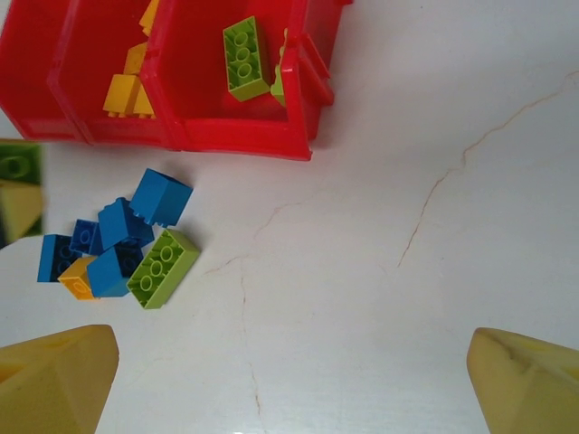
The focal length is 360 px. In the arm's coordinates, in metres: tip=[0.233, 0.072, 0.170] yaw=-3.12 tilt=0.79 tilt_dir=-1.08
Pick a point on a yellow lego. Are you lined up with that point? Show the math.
Yellow lego: at (75, 279)
Where the gripper would land if lowered straight down: (389, 316)
Error right in the picture ≈ -0.284 m
Error up in the picture ≈ 0.025 m
Picture right, in the arm's axes = (cos(yaw), sin(yaw)) = (cos(-3.12), sin(-3.12)) = (-1.000, -0.022)
Picture up, in the arm's axes = (-sin(yaw), cos(yaw)) = (0.022, -1.000)
Move = error right · picture right + error up · picture up = -0.284 · (-1.000, -0.022) + 0.025 · (0.022, -1.000) = (0.285, -0.019) m
New position = tip + move = (0.233, 0.072) + (0.285, -0.019) = (0.518, 0.053) m
Length of the move = √(0.285² + (-0.019)²) = 0.286 m
Lined up (within 0.02 m)? 0.286 ≥ 0.02, so no
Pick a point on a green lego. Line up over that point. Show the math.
Green lego: at (174, 253)
Where the gripper would land if lowered straight down: (389, 316)
Error right in the picture ≈ -0.169 m
Error up in the picture ≈ 0.047 m
Picture right, in the arm's axes = (cos(yaw), sin(yaw)) = (cos(-3.12), sin(-3.12)) = (-1.000, -0.022)
Picture up, in the arm's axes = (-sin(yaw), cos(yaw)) = (0.022, -1.000)
Move = error right · picture right + error up · picture up = -0.169 · (-1.000, -0.022) + 0.047 · (0.022, -1.000) = (0.170, -0.043) m
New position = tip + move = (0.233, 0.072) + (0.170, -0.043) = (0.403, 0.029) m
Length of the move = √(0.170² + (-0.043)²) = 0.175 m
Lined up before moving (within 0.02 m)? 0.175 ≥ 0.02, so no
